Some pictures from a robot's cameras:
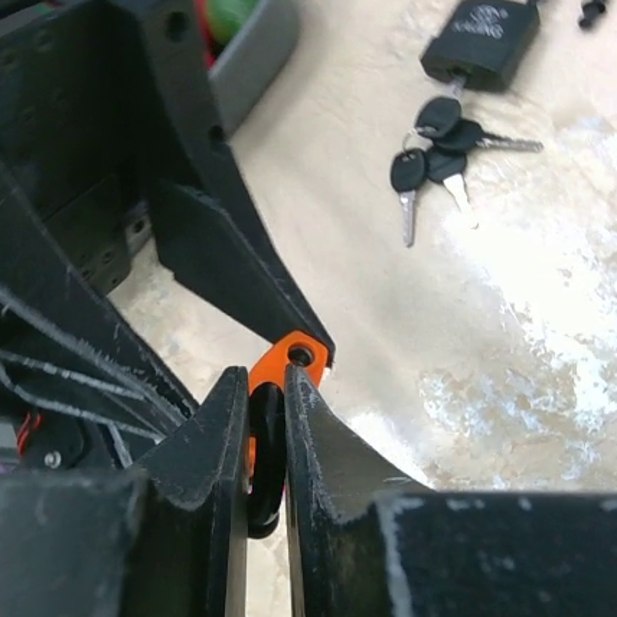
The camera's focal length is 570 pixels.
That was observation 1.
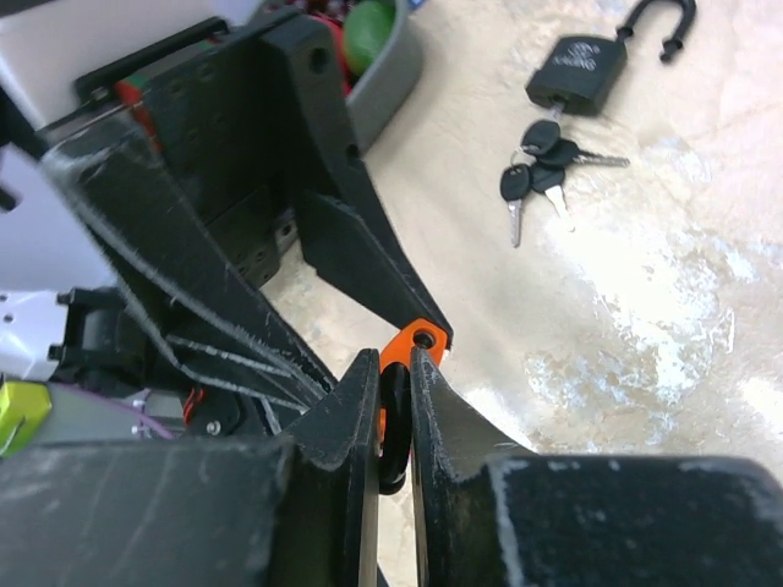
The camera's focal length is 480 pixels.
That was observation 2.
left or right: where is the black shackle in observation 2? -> right
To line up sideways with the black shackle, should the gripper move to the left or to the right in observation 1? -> right
